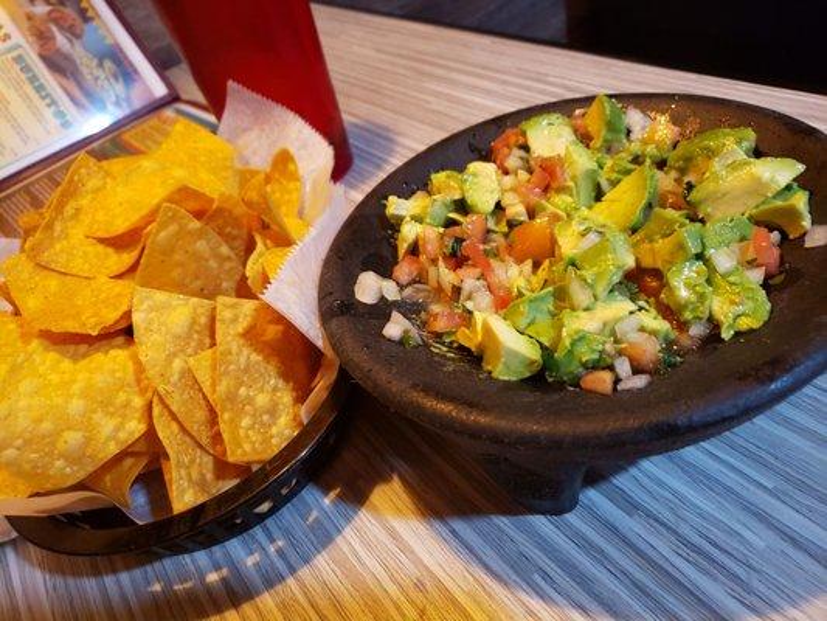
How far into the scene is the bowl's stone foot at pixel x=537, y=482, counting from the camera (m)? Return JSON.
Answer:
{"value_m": 0.348}
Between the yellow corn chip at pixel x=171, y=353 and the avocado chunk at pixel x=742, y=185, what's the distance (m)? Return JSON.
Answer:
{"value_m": 0.235}
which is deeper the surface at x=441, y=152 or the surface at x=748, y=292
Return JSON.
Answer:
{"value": "surface at x=441, y=152"}
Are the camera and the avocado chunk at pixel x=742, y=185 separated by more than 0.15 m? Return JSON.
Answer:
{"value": true}
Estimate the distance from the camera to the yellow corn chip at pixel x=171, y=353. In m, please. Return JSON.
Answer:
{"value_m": 0.404}
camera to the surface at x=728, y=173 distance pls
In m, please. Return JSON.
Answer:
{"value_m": 0.363}
